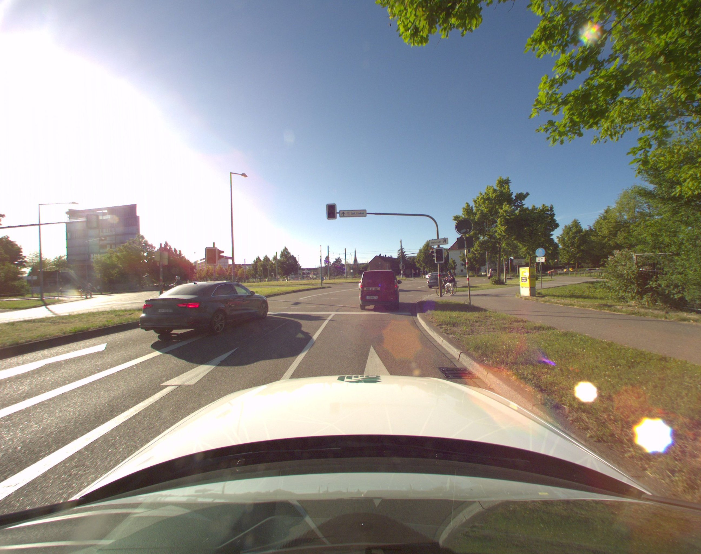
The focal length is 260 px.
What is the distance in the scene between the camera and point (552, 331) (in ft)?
18.4

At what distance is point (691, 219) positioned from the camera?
7142 millimetres

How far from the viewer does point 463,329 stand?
6.51 meters

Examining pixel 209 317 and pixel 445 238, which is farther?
pixel 445 238

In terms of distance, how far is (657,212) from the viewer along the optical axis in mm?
8203

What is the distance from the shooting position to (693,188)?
5488mm

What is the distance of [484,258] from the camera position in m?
67.2

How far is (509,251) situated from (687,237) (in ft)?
68.3

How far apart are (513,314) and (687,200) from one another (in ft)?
19.3

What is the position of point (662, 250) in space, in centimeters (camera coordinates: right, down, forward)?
(1022, -83, 873)

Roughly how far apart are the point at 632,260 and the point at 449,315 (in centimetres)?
800

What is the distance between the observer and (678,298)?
8.80 metres

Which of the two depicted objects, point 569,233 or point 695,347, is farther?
point 569,233

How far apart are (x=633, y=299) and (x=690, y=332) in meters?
6.48

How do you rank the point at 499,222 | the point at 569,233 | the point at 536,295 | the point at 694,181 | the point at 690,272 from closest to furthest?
the point at 694,181 → the point at 690,272 → the point at 536,295 → the point at 499,222 → the point at 569,233

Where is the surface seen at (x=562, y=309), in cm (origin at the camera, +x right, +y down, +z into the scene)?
(703, 115, 889)

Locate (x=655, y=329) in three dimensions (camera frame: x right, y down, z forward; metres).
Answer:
(6.43, 1.15, 5.62)

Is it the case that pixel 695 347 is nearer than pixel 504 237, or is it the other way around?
pixel 695 347

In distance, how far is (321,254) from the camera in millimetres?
30785

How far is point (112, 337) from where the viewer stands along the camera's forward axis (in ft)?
22.5

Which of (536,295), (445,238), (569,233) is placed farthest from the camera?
(569,233)

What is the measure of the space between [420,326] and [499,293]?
37.5 ft

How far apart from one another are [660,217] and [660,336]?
604cm
